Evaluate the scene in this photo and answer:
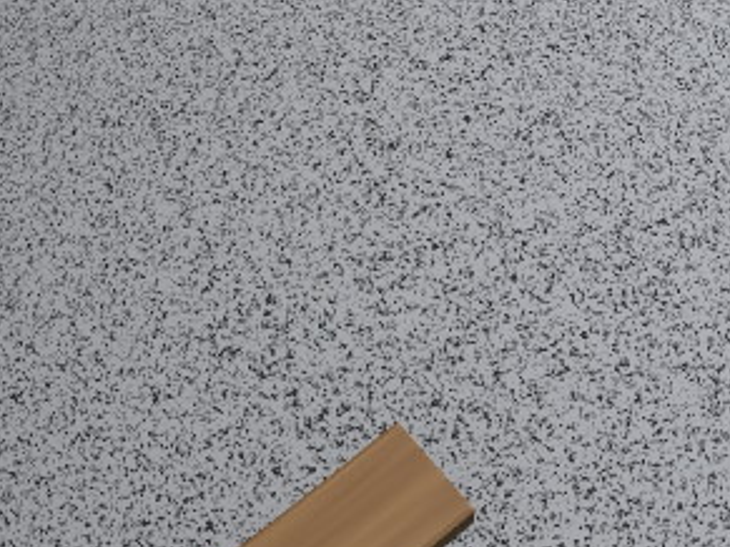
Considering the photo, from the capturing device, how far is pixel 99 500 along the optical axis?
25.7 centimetres

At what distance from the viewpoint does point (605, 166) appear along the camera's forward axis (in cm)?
29.2

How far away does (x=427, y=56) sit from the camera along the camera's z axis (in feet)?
1.062

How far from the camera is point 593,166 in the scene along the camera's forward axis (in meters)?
0.293

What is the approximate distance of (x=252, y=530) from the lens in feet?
0.812

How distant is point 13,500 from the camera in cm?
25.9

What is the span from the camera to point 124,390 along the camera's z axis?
27.3 cm
